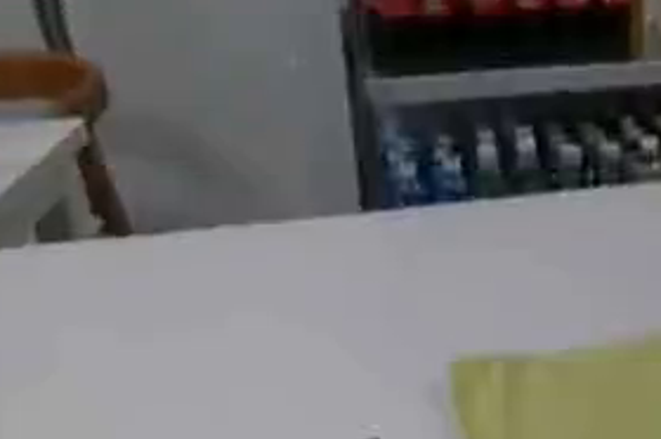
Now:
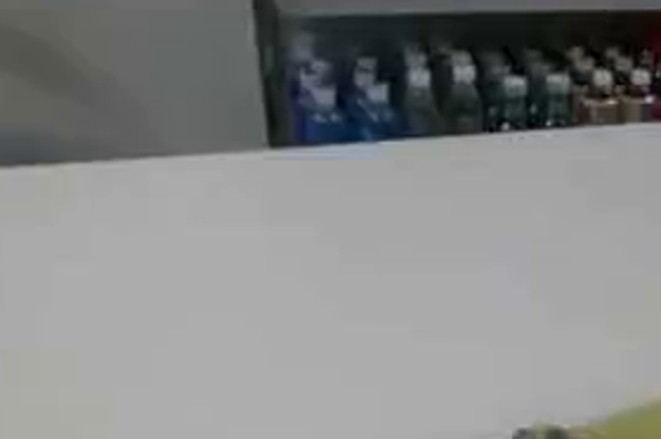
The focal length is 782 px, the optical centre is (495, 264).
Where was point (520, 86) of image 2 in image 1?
[575, 152]
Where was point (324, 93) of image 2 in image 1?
[408, 166]
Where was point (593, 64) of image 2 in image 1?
[642, 131]
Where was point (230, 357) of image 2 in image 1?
[328, 335]
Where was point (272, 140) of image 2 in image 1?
[363, 207]
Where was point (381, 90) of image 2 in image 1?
[455, 162]
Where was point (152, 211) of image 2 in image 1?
[280, 255]
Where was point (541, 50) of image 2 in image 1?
[595, 121]
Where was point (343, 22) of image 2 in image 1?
[425, 105]
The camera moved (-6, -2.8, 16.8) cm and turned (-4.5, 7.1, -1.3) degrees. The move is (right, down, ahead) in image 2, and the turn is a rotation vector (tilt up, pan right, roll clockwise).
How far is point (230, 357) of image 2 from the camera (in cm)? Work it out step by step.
In image 1: (328, 335)
Lens distortion: small
Without the rotation = (328, 335) rotated by (4.5, -7.1, 1.3) degrees = (223, 270)
Disparity in y = 270 - 357 = -87 px
Pixels from centre = 270 - 264 = 6 px
Depth = (focal length · move down - pixels from centre · move ahead) / disparity = (782 · (-2.8) - 6 · 16.8) / (-87) = (-2189.6 - 100.8) / (-87) = -2290.4 / (-87) = 26.3 cm
